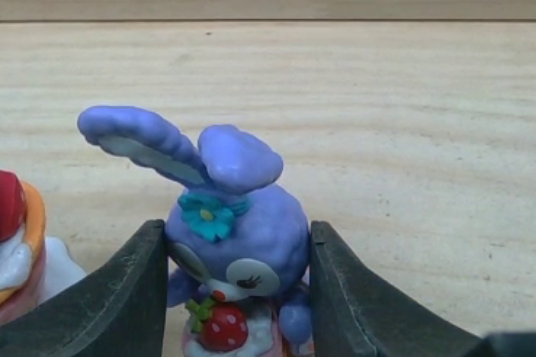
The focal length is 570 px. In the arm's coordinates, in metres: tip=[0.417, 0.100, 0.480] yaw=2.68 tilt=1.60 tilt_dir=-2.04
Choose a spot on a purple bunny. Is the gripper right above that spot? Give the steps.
Purple bunny: at (236, 227)
Where the gripper would land: (240, 236)
Gap right in the picture ≈ 0.003 m
Gap up in the picture ≈ -0.010 m
Picture right, in the arm's axes = (cos(yaw), sin(yaw)) = (cos(2.68), sin(2.68)) = (-0.895, 0.445)
Picture up, in the arm's axes = (-sin(yaw), cos(yaw)) = (-0.445, -0.895)
Move = gap right × picture right + gap up × picture up = 0.003 × (-0.895, 0.445) + (-0.010) × (-0.445, -0.895) = (0.002, 0.010) m
Goal = tip + move = (0.417, 0.100) + (0.002, 0.010) = (0.419, 0.110) m
Distance to move = √(0.002² + 0.010²) = 0.010 m
Lined up (within 0.02 m)? 0.010 < 0.02, so yes
